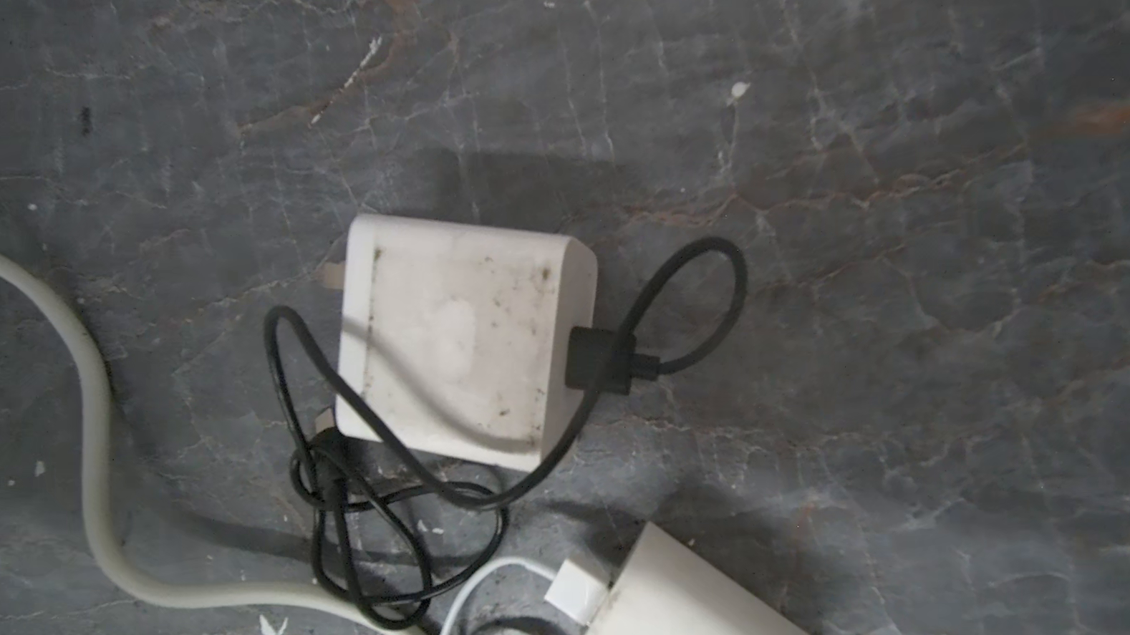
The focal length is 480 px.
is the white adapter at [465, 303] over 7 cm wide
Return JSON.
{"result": false}
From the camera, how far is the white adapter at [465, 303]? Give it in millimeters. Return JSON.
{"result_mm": 114}
